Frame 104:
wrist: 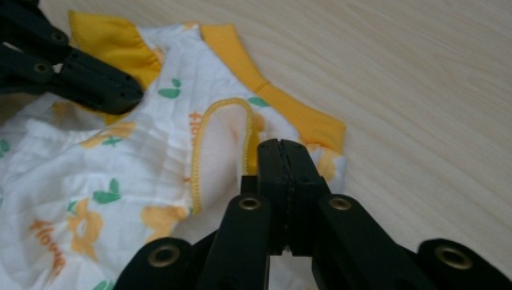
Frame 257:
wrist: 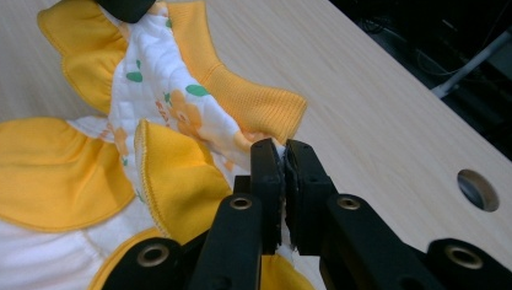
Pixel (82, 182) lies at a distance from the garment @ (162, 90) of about 126 millimeters.
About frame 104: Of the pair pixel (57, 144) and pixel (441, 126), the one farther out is pixel (441, 126).
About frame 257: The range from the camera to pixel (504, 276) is 50 millimeters.
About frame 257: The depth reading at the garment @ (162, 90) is 119 millimeters.
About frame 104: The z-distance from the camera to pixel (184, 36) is 170 millimeters.
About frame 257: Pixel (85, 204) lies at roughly 190 millimeters from the camera.
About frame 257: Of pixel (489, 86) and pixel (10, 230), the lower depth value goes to pixel (10, 230).
